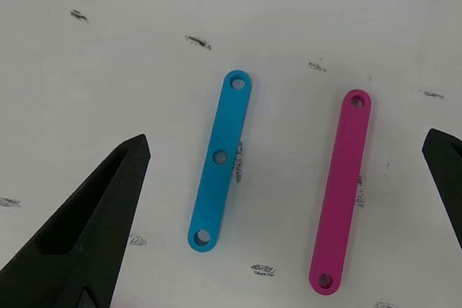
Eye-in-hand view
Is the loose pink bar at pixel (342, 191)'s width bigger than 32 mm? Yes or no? No
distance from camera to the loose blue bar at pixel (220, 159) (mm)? 230 mm
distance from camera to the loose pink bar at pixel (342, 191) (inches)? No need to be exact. 9 in
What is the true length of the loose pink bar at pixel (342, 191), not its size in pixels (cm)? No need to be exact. 13 cm
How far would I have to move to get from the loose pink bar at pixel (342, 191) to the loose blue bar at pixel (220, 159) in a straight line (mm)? 78 mm
